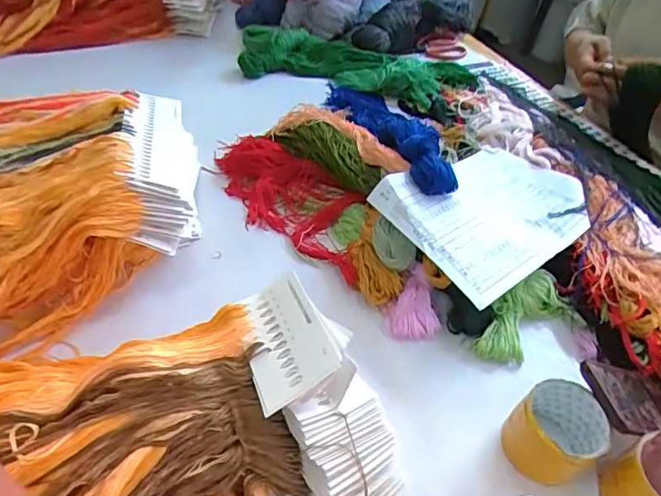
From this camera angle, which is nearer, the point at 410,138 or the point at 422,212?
the point at 422,212

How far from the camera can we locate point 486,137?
864 millimetres

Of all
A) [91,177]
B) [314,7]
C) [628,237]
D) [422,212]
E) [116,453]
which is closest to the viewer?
[116,453]

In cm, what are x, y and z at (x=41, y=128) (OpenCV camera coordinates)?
(-38.4, -15.8, 67.4)

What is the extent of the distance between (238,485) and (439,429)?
0.728 feet

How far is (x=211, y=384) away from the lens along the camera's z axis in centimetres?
45.3

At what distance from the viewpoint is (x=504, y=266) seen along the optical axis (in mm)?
594

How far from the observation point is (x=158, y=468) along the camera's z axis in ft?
1.403

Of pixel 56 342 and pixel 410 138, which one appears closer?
pixel 56 342

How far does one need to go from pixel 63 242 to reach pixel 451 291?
1.496 ft

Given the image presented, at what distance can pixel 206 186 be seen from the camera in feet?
2.628

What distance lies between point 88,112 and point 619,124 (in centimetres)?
91.0

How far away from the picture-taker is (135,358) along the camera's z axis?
1.517 feet

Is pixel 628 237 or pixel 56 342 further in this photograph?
pixel 628 237

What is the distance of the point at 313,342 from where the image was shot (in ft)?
1.470

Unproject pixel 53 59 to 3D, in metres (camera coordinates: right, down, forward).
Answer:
(-0.541, -0.368, 0.991)

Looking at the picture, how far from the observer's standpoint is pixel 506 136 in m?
0.843

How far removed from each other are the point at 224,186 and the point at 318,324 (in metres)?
0.402

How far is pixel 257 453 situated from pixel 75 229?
0.997 ft

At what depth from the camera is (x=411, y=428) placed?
556 millimetres

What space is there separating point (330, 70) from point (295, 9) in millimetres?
199

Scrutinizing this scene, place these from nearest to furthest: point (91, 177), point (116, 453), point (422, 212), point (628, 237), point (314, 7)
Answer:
point (116, 453) → point (91, 177) → point (422, 212) → point (628, 237) → point (314, 7)

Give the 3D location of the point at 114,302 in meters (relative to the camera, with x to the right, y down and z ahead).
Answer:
(-0.264, 0.066, 0.619)
